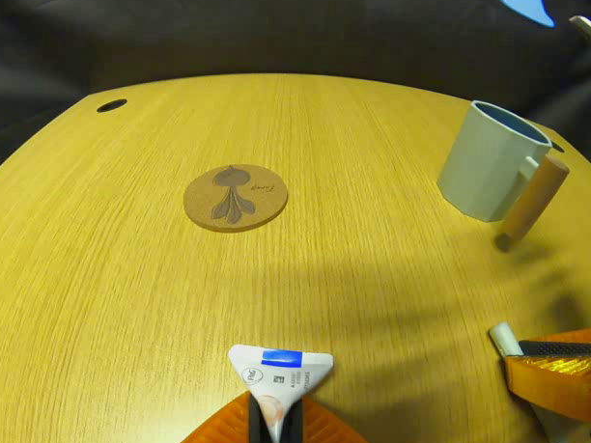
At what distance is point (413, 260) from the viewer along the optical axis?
203 mm

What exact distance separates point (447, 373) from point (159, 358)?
6.46 inches

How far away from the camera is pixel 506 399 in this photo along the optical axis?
126 mm

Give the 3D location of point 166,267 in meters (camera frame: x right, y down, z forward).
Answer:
(-0.085, 0.032, 0.189)

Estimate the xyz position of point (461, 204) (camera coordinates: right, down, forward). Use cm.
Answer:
(14.4, -2.3, 24.4)

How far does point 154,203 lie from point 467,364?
266mm

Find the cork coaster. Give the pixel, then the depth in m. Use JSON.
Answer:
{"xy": [235, 198], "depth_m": 0.238}

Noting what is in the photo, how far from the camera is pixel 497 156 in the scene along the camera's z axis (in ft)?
0.64

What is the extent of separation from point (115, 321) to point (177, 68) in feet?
1.87

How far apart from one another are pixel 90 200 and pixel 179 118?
19.4 centimetres

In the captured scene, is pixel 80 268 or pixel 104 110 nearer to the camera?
pixel 80 268

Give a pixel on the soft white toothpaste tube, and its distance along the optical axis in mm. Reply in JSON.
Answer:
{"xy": [282, 373], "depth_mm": 124}

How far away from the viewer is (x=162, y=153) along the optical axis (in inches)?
11.97

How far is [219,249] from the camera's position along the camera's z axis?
20.3 centimetres

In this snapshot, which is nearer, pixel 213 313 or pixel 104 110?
pixel 213 313

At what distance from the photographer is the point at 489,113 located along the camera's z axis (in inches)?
8.72

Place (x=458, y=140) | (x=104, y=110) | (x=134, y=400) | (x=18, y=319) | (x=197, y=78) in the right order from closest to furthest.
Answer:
(x=134, y=400) < (x=18, y=319) < (x=458, y=140) < (x=104, y=110) < (x=197, y=78)

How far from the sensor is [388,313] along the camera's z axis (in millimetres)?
170

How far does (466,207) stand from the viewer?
24.1 centimetres
